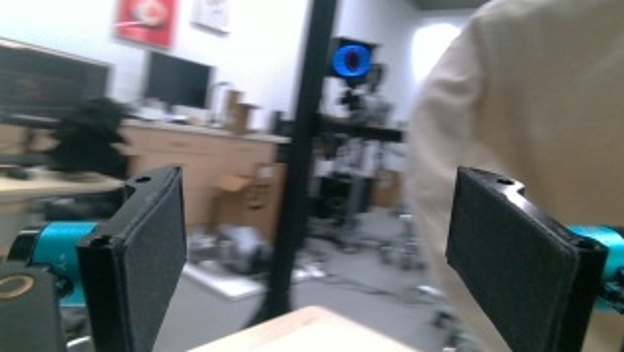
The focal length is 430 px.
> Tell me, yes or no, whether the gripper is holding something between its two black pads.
No, there is nothing held between the pads.
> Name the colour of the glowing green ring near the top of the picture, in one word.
Blue.
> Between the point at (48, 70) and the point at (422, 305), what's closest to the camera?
the point at (48, 70)
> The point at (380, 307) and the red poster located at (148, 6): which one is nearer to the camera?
the point at (380, 307)
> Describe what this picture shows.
A blurry view of a cluttered lab or workshop seen between two black gripper pads, with desks, monitors, cardboard boxes, a dark vertical post and a large beige cloth-like shape on the right.
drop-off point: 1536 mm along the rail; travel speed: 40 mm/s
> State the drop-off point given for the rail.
1536 mm along the rail.
